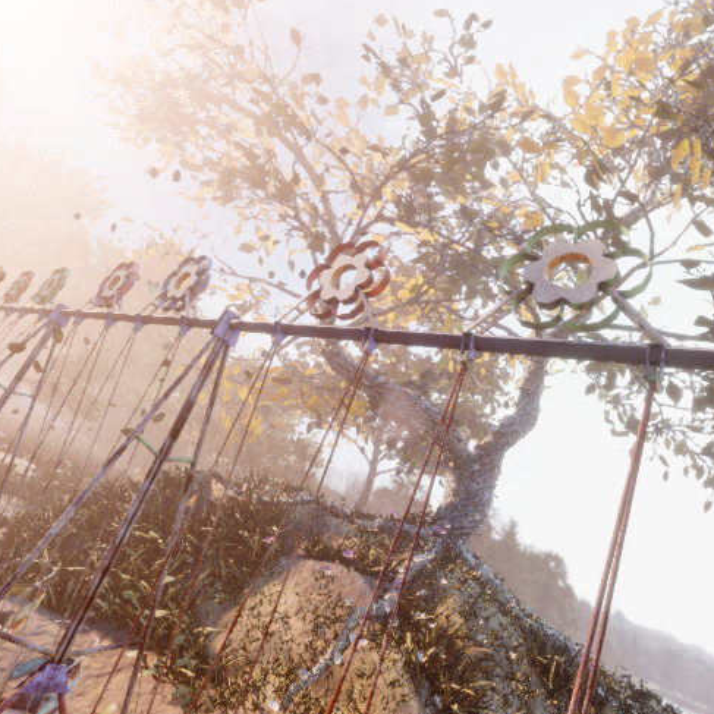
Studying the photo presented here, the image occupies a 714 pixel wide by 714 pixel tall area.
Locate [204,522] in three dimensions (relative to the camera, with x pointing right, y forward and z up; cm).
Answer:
(-458, 1399, -488)

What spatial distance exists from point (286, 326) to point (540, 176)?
2328cm

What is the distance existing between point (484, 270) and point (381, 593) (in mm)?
11769

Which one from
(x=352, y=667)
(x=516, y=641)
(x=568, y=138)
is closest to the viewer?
(x=352, y=667)

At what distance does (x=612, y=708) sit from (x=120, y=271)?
52.0 feet

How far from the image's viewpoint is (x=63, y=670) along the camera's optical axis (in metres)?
5.12

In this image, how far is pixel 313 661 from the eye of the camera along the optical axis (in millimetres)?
10766

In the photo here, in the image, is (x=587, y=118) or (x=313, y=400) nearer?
(x=587, y=118)

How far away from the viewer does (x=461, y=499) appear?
1949 centimetres

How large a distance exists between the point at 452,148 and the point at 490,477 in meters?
12.8

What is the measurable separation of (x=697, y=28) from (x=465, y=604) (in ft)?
105

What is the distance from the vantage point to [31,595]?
879 centimetres

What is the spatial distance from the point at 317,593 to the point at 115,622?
15.6 feet

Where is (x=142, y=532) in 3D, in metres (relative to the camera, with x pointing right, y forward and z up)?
(-6.34, 13.73, -5.14)

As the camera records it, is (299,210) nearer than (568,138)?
Yes

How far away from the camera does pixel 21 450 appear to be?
26.1m

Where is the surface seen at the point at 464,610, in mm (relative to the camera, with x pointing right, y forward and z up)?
(2997, 14305, -7211)

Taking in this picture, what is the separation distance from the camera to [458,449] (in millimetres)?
20237

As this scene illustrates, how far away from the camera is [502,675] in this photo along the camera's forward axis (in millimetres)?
12890

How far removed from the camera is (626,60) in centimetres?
2498

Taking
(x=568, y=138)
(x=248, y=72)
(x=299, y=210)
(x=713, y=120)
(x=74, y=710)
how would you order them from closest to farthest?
(x=74, y=710)
(x=299, y=210)
(x=248, y=72)
(x=713, y=120)
(x=568, y=138)

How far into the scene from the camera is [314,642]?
11.2 meters

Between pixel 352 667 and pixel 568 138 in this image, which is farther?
pixel 568 138
